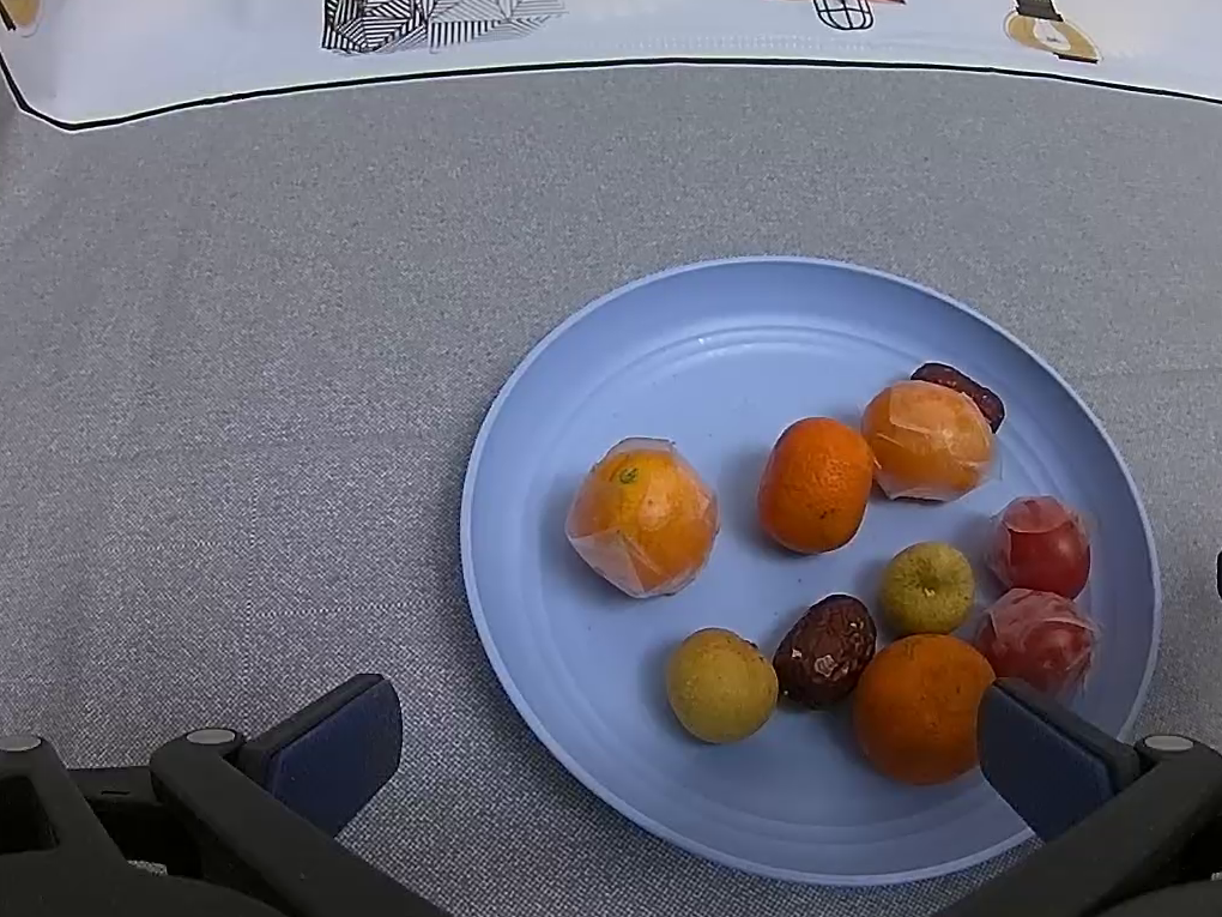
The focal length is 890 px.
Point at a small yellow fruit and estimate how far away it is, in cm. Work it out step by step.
Pixel: (724, 687)
Endpoints: (677, 646), (759, 727)
Size in the image = sqrt((759 - 677)^2 + (727 - 646)^2) = 115 px
Actual size ≈ 2.8 cm
Distance from the camera = focal length * actual size / size in the image = 890 * 2.8 / 115 = 21.7 cm
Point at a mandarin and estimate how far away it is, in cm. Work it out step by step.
Pixel: (817, 482)
Endpoints: (795, 552), (835, 421)
Size in the image = sqrt((835 - 795)^2 + (552 - 421)^2) = 137 px
Actual size ≈ 3.7 cm
Distance from the camera = focal length * actual size / size in the image = 890 * 3.7 / 137 = 24.0 cm
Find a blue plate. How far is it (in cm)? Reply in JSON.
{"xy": [705, 357], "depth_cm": 28.3}
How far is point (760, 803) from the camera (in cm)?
20.9
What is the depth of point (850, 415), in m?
0.28
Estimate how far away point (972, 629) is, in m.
0.24
